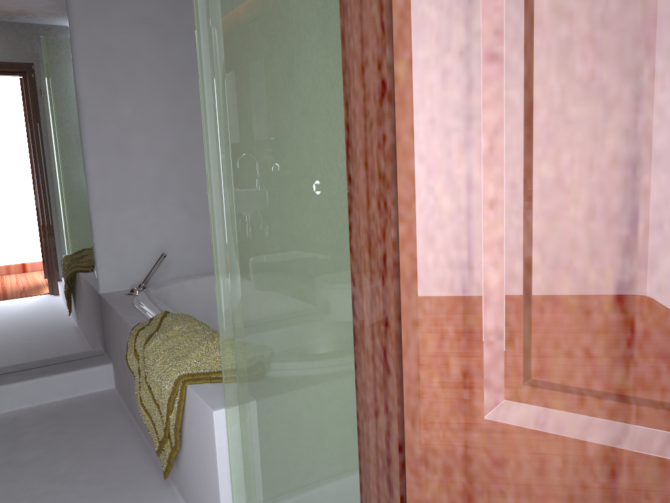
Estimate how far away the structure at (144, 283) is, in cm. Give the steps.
Endpoints: (166, 253), (129, 295)
True size: about 28.1 cm
Size in the image = sqrt((166 - 129)^2 + (295 - 253)^2) = 56 px
Focal length: about 580 px
Depth = focal length * true size / size in the image = 580 * 28.1 / 56 = 291.0 cm
